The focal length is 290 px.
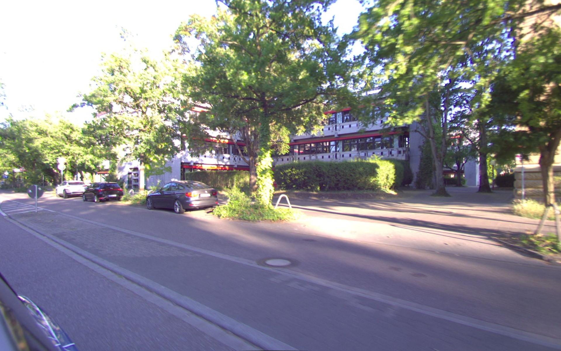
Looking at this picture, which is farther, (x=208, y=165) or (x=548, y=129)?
(x=208, y=165)

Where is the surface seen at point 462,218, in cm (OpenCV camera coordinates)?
(687, 158, 1077)

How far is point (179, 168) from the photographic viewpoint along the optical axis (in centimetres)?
4080

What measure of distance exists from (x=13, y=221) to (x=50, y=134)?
21722 millimetres

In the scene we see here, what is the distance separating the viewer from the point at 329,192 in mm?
19957

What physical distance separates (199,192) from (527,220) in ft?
41.4

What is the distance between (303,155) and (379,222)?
43.2m

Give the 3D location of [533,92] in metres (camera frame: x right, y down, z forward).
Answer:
(9.02, -2.77, 10.21)

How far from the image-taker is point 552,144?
10.8m

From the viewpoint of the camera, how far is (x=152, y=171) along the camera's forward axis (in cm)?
3793

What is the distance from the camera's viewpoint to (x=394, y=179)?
2099 centimetres

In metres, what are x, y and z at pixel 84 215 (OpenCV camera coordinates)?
(-8.42, 1.74, 12.78)

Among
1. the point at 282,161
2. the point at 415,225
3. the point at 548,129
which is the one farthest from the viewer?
the point at 282,161

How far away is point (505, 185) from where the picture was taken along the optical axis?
122 feet

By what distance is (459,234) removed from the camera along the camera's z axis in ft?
26.2

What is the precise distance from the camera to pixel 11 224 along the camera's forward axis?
33.1 ft

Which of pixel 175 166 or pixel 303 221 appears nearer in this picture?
pixel 303 221

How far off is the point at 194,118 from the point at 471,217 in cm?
2096

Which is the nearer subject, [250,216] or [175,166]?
[250,216]

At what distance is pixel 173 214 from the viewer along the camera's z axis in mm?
13558

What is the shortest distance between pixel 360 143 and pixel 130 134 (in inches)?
1244

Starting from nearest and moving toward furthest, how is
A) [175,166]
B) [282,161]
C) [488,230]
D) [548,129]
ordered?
[488,230] → [548,129] → [175,166] → [282,161]

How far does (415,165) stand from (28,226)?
3834cm
